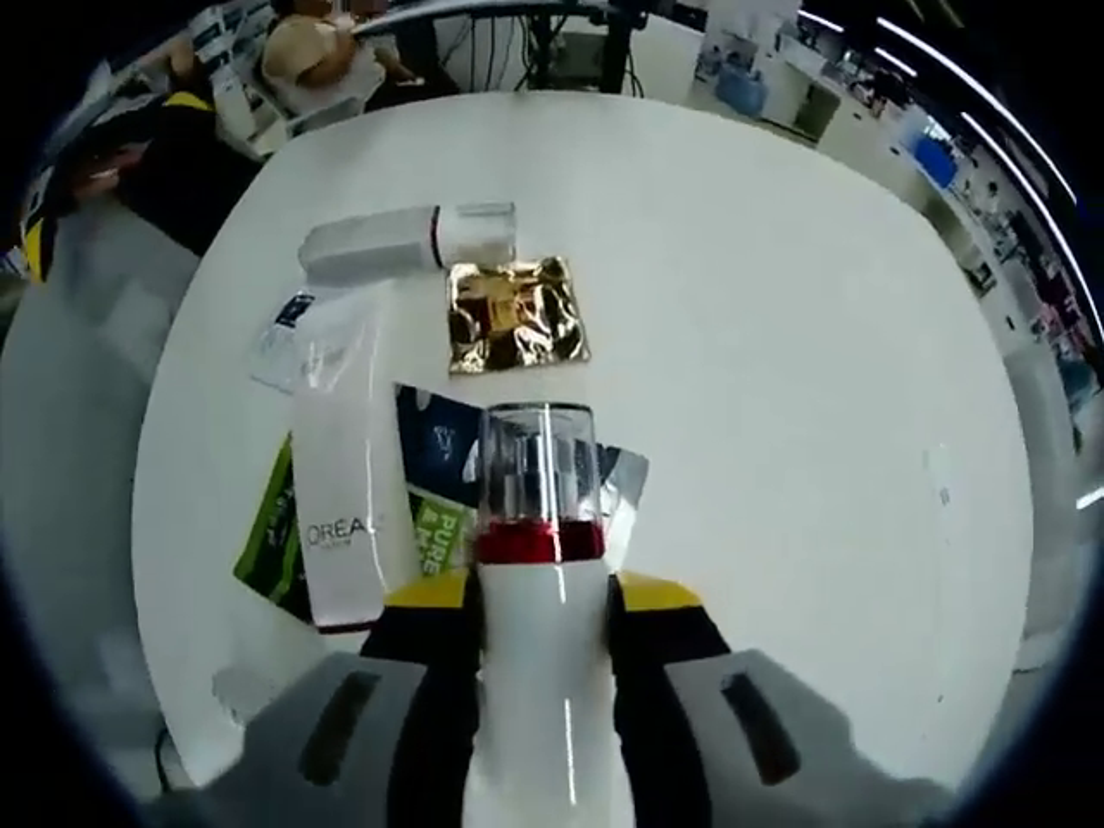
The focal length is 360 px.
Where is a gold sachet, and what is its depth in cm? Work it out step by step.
Location: (511, 311)
Opposite edges: (448, 320), (579, 310)
Size in the image = √((579 - 448)² + (320 - 310)²) = 131 px
Physical size ≈ 6.3 cm
Distance = focal length × physical size / size in the image = 360 × 6.3 / 131 = 17.3 cm
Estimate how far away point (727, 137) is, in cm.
27.6
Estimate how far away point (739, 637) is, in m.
0.120
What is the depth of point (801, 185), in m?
0.256
